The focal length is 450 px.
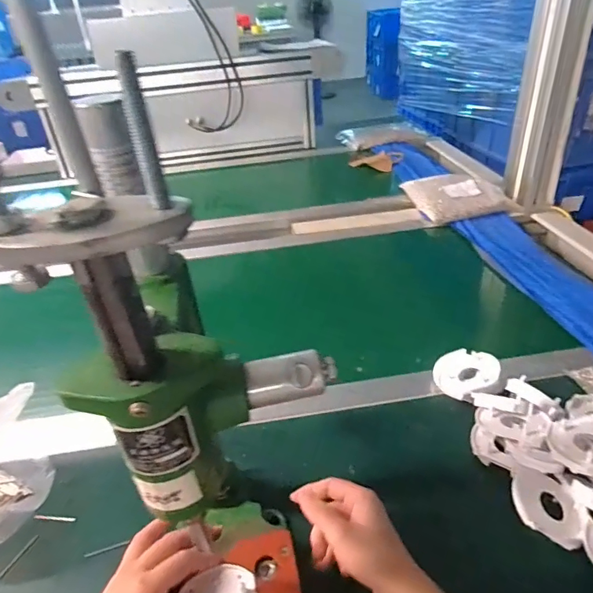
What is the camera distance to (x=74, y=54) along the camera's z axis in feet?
4.083

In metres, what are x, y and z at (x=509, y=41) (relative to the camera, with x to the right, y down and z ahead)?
(0.640, -0.764, 1.363)

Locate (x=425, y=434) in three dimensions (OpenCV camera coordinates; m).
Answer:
(0.144, 0.154, 0.509)

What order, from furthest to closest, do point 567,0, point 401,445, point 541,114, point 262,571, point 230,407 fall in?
point 541,114 → point 567,0 → point 401,445 → point 262,571 → point 230,407

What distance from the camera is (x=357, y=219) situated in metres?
1.032

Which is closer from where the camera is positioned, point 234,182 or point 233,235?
point 233,235

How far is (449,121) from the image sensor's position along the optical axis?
1768mm

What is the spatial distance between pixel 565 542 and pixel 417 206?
0.741 meters

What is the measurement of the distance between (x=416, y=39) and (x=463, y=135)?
1.824 feet

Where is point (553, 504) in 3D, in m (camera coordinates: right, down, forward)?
(0.234, 0.189, 0.414)

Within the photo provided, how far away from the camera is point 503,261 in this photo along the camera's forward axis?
80.3 cm

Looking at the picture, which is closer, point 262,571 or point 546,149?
point 262,571

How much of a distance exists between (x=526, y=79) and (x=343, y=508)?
962 mm

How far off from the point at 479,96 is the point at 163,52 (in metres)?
1.050

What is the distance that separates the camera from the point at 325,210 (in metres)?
1.133

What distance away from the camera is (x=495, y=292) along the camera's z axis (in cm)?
116.4

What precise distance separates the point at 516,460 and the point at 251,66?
4.402ft

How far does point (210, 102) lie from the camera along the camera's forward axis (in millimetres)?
1420

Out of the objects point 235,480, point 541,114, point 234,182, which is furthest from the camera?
point 234,182

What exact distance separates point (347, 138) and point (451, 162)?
0.351 meters

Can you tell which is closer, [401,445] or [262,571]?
[262,571]

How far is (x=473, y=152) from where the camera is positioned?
5.317 feet

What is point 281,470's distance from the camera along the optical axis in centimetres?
48.6
